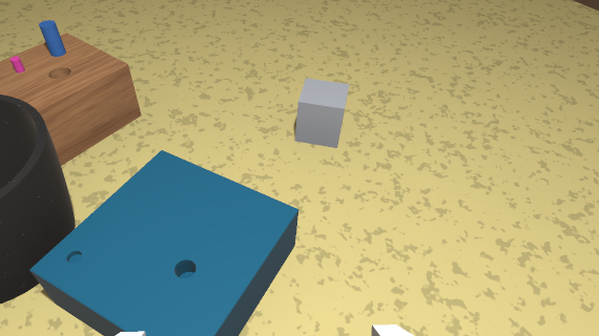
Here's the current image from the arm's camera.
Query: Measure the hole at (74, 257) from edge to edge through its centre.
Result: 0.8 cm
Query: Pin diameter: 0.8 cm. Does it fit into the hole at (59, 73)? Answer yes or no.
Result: yes
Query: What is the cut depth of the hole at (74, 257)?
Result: 0.3 cm
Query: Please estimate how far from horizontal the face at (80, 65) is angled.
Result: 0°
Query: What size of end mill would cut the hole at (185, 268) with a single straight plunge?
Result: 1.1 cm
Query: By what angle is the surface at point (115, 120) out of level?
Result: 90°
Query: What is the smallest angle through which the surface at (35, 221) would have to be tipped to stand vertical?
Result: 6°
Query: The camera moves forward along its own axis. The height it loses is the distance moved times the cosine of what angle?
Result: 45°
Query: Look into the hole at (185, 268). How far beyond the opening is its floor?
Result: 1.2 cm
